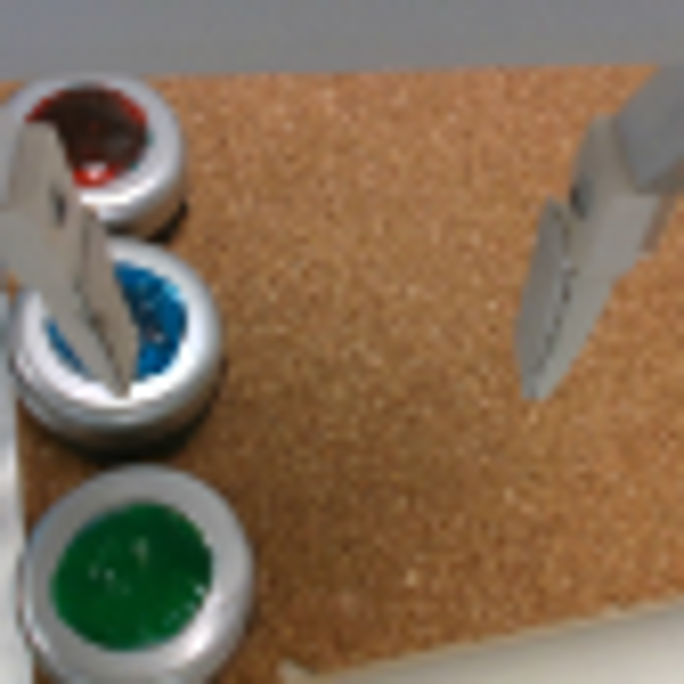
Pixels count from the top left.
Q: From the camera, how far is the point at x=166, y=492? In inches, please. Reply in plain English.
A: Around 10.3 inches.
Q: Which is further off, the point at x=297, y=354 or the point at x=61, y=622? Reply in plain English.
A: The farther one is the point at x=297, y=354.
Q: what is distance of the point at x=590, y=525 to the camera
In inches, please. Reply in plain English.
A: Looks like 12.4 inches.
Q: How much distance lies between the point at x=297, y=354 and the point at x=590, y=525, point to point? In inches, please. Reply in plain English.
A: The distance is about 4.9 inches.
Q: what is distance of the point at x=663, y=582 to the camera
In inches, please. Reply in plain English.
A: Close to 12.3 inches.
